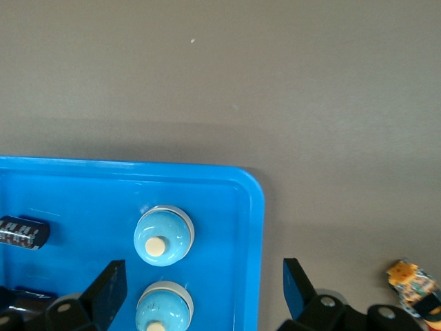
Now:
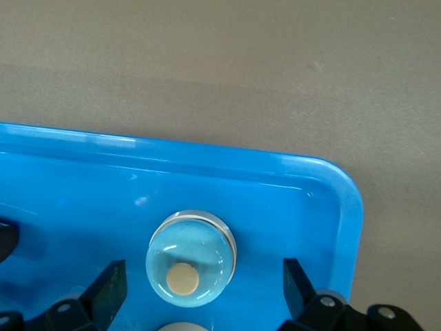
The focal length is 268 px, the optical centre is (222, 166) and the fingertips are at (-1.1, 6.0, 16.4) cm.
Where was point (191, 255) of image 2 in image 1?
[160, 232]
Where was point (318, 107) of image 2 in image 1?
[236, 133]
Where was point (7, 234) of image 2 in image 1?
[42, 229]
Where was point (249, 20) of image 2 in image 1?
[192, 79]
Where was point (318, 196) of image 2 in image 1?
[239, 190]
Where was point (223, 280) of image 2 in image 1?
[183, 247]
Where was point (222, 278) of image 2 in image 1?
[182, 246]
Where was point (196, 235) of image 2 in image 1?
[163, 220]
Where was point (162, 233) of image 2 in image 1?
[143, 220]
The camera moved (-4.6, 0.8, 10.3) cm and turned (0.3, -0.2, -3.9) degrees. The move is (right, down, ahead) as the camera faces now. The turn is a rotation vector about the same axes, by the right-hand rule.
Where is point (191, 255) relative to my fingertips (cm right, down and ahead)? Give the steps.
Same point in image 1: (160, 232)
Lens distortion: small
Without the rotation = (160, 232) rotated by (-0.3, 0.2, 3.9) degrees = (157, 229)
Parallax in x = 157 - 191 = -34 px
Pixels from centre = 157 - 222 = -65 px
Depth = (focal length * move right - pixels from centre * move ahead) / parallax = (268 * (-4.6) - (-65) * 10.3) / (-34) = (-1232.8 - (-669.5)) / (-34) = -563.3 / (-34) = 16.6 cm
Right of the camera = (x - centre x) * depth / focal length = (191 - 222) * 16.6 / 268 = -1.9 cm
Down from the camera = (y - centre y) * depth / focal length = (255 - 166) * 16.6 / 268 = 5.5 cm
Offset = (right, down, depth) - fingertips = (-1.9, 5.5, 16.6) - (-1.1, 6.0, 16.4) = (-0.8, -0.5, 0.2) cm
Would the fingertips close on that exact spot? yes
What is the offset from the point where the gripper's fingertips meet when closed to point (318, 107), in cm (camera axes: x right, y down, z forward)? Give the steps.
Same point in image 1: (236, 133)
Lens distortion: small
Without the rotation = (236, 133) rotated by (-0.3, 0.2, 3.9) degrees = (239, 135)
Parallax in x = 239 - 318 = -79 px
Pixels from centre = 239 - 222 = 17 px
Depth = (focal length * move right - pixels from centre * move ahead) / parallax = (268 * (-4.6) - 17 * 10.3) / (-79) = (-1232.8 - 175.1) / (-79) = -1407.9 / (-79) = 17.8 cm
Right of the camera = (x - centre x) * depth / focal length = (318 - 222) * 17.8 / 268 = 6.4 cm
Down from the camera = (y - centre y) * depth / focal length = (107 - 166) * 17.8 / 268 = -3.9 cm
Offset = (right, down, depth) - fingertips = (6.4, -3.9, 17.8) - (-1.1, 6.0, 16.4) = (7.5, -9.9, 1.4) cm
Would the fingertips close on that exact spot? no
